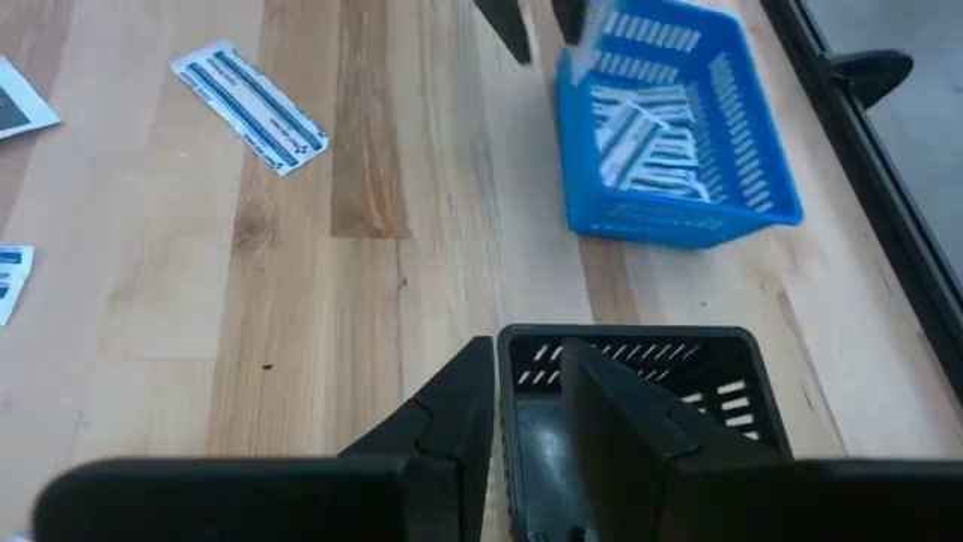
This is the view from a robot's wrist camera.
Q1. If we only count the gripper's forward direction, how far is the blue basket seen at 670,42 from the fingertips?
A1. 24.9 cm

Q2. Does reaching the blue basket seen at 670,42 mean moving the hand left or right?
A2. Right

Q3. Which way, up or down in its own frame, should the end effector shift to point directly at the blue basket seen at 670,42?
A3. Up

